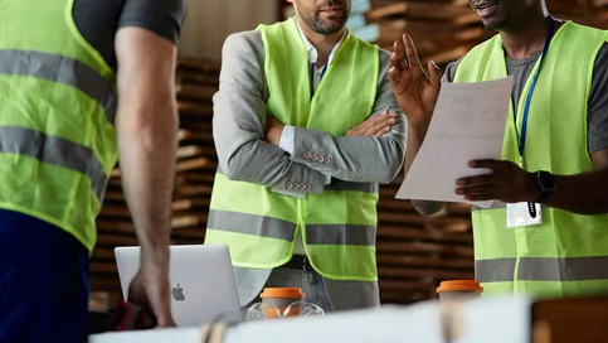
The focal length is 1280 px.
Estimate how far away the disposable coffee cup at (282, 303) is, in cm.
368.9
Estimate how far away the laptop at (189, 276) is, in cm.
350.8
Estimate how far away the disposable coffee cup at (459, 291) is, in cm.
342.8
